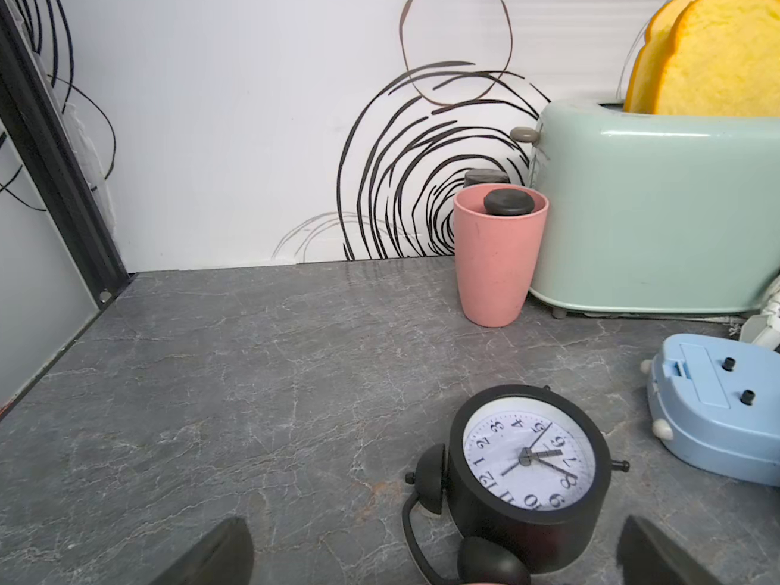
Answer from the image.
Operator: If the photo were rotated a quarter turn clockwise, would the black alarm clock end up nearer the top or bottom?
[1] bottom
[2] top
Robot: 1
Operator: For a person standing where the camera is and facing the same way, which hand, right or left, is nearer to the black alarm clock?
[1] left
[2] right
Robot: 2
